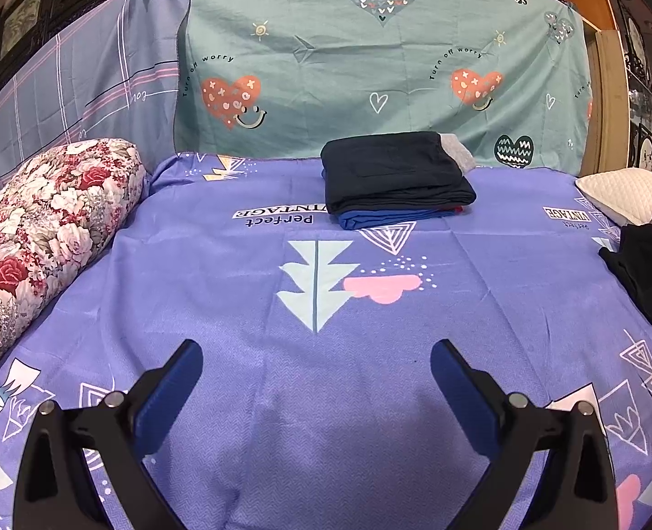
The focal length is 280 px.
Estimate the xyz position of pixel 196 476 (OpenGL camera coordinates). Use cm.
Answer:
(-8.5, -14.4, -13.4)

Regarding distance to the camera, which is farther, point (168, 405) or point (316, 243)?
point (316, 243)

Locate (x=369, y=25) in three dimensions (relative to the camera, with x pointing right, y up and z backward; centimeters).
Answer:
(10.2, 52.3, -44.2)

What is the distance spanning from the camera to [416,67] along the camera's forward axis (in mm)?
493

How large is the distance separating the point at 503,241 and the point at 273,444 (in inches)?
15.79

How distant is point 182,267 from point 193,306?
87mm

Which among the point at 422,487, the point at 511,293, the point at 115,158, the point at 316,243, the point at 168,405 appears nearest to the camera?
the point at 168,405

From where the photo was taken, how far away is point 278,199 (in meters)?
0.47

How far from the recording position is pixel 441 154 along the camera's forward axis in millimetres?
383

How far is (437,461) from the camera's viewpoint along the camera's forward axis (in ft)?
0.47

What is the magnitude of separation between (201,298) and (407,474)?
0.876ft

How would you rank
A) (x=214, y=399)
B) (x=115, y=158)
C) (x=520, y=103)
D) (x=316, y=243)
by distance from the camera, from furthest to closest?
(x=520, y=103)
(x=115, y=158)
(x=316, y=243)
(x=214, y=399)

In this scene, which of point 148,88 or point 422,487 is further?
point 148,88

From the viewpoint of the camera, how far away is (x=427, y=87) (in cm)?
51.7

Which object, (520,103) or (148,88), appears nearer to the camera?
(148,88)

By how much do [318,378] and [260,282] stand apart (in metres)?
0.14

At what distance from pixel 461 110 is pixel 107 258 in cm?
79.2

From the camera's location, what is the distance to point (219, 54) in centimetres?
46.1

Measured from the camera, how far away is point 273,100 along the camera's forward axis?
532 millimetres

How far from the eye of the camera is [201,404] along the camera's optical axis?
18.6 cm

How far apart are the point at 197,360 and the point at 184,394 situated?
0.052ft

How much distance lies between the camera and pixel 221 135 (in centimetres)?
59.3

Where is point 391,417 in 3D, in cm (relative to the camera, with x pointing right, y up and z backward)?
(4.9, -11.1, -17.9)
